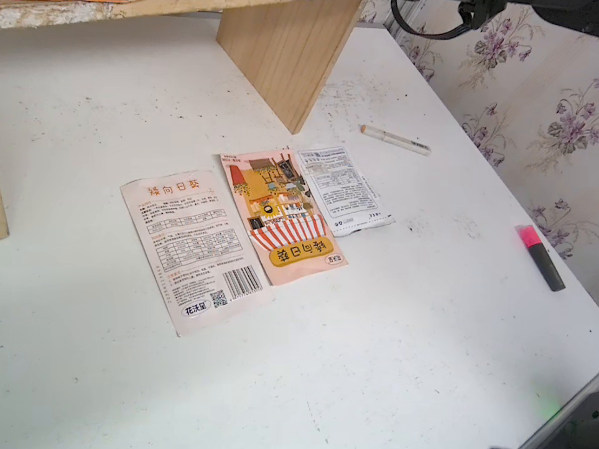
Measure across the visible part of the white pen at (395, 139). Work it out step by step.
Real size ≈ 13.0 cm
Edges: (359, 127), (430, 151)
Size in pixels = √((430 − 359)² + (151 − 127)²) = 75 px
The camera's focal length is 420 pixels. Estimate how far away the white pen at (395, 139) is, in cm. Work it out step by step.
Distance = focal length × real size / size in pixels = 420 × 13.0 / 75 = 72.8 cm
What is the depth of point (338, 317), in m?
0.476
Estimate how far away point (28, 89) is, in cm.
47.3
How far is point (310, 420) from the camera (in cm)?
40.3
